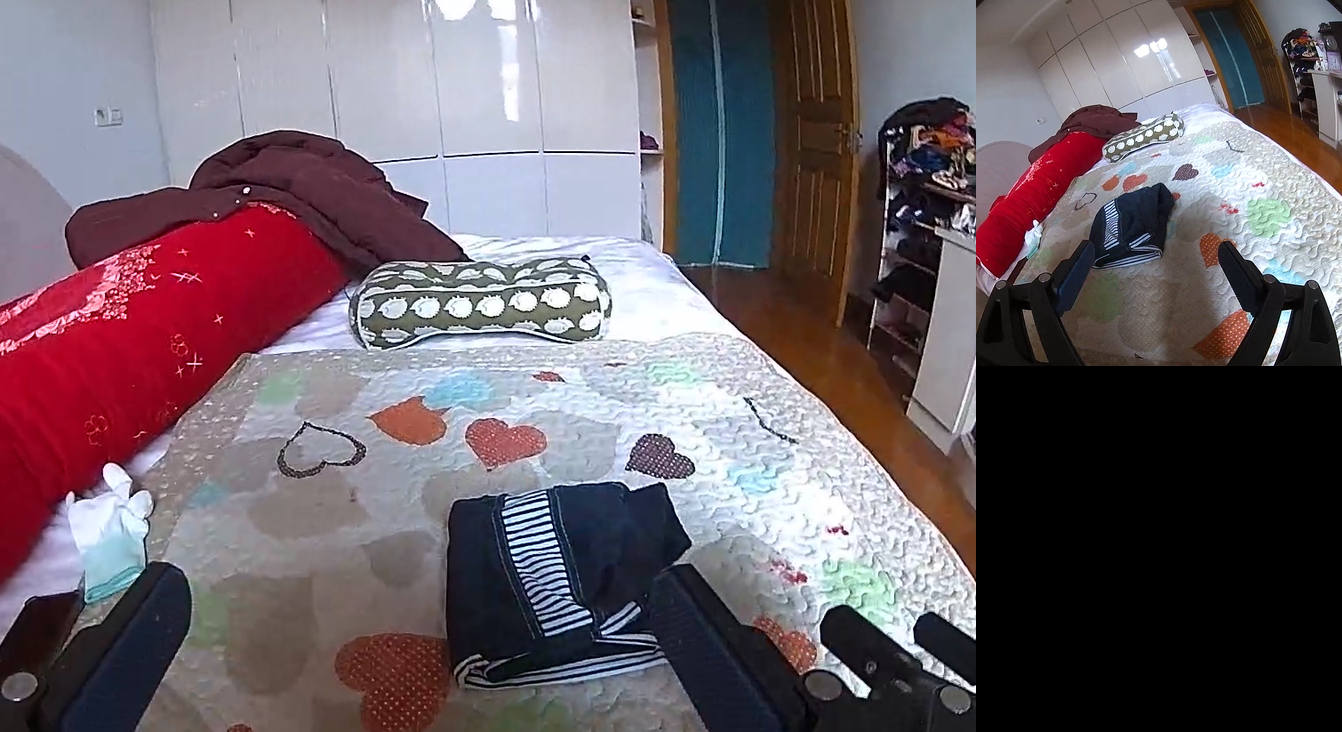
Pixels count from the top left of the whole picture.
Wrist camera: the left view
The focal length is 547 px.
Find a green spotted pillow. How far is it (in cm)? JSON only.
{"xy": [482, 303], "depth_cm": 82.0}
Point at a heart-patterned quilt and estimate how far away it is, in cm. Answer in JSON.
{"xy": [390, 483], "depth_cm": 54.4}
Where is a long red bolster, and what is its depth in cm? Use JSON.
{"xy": [69, 377], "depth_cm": 52.2}
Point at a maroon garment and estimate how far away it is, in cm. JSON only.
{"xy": [284, 183], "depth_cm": 96.9}
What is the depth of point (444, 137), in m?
2.06
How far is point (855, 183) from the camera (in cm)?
173.5
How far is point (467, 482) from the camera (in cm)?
53.2
